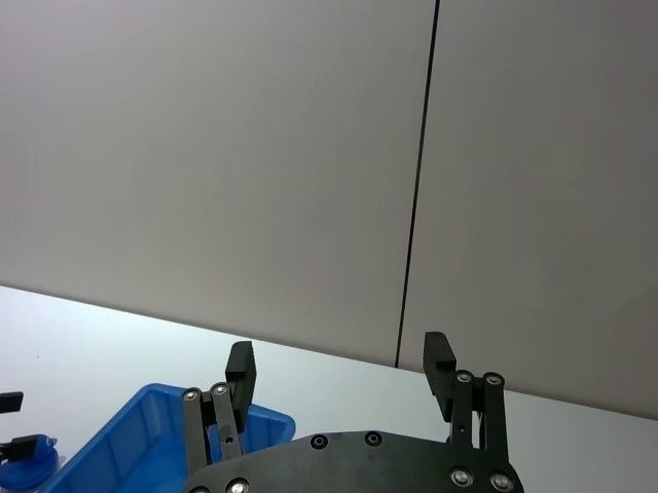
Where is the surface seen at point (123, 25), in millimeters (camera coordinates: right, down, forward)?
(-263, -289, 521)

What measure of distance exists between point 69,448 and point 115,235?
31.6 cm

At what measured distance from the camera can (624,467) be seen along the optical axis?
0.441 metres

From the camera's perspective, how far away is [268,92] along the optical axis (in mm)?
502

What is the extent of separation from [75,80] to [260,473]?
64.5 cm

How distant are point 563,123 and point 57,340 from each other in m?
0.743

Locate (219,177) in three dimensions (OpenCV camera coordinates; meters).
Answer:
(-0.148, -0.097, 0.561)

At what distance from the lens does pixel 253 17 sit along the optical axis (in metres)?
0.475

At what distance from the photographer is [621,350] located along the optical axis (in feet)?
1.597

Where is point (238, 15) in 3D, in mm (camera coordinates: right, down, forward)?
(-105, -276, 479)

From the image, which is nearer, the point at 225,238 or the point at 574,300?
the point at 574,300

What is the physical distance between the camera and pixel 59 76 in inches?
22.57

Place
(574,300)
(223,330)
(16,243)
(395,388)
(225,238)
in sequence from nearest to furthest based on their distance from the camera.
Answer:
(574,300), (395,388), (225,238), (223,330), (16,243)

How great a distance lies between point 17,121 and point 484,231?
70.2 centimetres

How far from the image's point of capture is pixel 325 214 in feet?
1.763

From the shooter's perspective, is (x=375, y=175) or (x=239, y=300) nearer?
(x=375, y=175)

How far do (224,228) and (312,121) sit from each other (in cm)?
20.3

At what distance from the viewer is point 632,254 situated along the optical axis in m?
0.446

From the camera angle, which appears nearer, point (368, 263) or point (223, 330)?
point (368, 263)

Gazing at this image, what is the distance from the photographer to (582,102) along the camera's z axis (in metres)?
0.410

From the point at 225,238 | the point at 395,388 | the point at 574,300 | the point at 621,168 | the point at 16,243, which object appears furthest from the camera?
the point at 16,243

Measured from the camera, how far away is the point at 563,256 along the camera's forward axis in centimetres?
46.9

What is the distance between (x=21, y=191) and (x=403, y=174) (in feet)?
2.061
